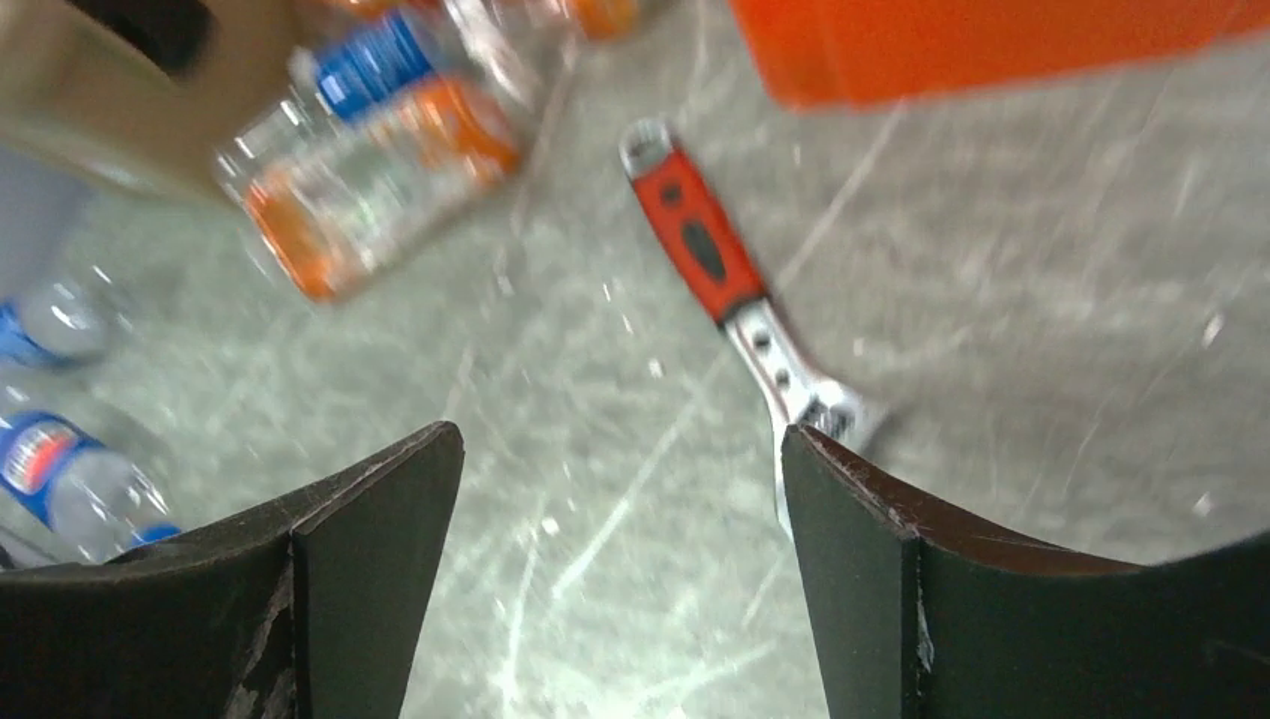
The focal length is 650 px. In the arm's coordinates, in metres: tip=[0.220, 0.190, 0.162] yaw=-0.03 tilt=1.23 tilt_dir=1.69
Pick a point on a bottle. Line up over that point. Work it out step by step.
Bottle: at (346, 201)
Where the gripper would land: (779, 504)
Offset right in the image ≈ -0.247 m
Offset up in the image ≈ 0.191 m
Image right, in the arm's axes = (cos(yaw), sin(yaw)) = (cos(-0.03), sin(-0.03)) = (1.000, -0.030)
Image up, in the arm's axes = (-sin(yaw), cos(yaw)) = (0.030, 1.000)
Move = offset right × image right + offset up × image up = -0.247 × (1.000, -0.030) + 0.191 × (0.030, 1.000) = (-0.241, 0.198) m
Goal = tip + move = (0.220, 0.190) + (-0.241, 0.198) = (-0.021, 0.388) m
Distance to move = √((-0.241)² + 0.198²) = 0.312 m
Lined up before moving (within 0.02 m)? 0.312 ≥ 0.02, so no
